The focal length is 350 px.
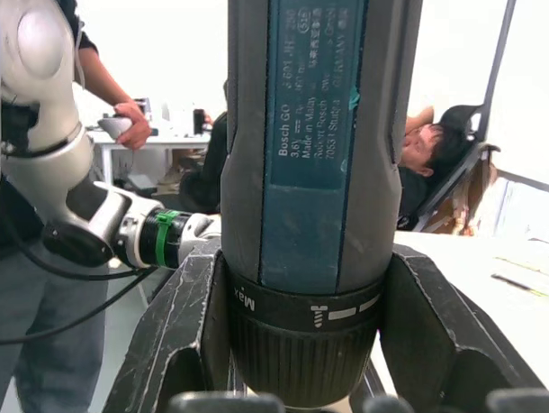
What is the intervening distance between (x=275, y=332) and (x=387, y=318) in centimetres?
2.7

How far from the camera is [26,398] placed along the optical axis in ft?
2.567

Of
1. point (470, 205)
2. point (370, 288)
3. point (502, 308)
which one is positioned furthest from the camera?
point (470, 205)

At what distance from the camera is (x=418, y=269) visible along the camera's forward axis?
7.2 cm

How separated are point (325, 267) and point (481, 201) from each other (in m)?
1.410

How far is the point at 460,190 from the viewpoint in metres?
1.287

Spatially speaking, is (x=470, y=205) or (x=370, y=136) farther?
(x=470, y=205)

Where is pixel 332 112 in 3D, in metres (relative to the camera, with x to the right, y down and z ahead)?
(0.010, -0.016, 0.061)

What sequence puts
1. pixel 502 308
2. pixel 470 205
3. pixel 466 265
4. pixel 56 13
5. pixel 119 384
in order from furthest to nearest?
pixel 470 205
pixel 466 265
pixel 502 308
pixel 56 13
pixel 119 384

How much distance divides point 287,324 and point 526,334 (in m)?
0.427

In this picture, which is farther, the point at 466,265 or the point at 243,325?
the point at 466,265

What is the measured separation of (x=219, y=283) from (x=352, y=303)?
27mm

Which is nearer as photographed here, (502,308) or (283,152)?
(283,152)

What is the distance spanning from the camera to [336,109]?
0.199 feet

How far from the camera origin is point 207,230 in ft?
1.058

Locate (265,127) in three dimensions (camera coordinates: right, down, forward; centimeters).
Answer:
(-0.1, -1.4, 6.3)

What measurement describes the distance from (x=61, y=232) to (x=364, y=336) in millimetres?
314

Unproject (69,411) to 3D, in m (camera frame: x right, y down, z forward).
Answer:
(-0.472, 0.472, 0.813)

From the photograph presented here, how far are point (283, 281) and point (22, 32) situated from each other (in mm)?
251

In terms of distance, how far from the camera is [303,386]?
8.1 cm

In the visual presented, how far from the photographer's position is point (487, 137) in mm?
1291

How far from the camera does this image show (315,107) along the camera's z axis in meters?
0.061

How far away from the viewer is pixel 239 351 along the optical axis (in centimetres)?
8.2
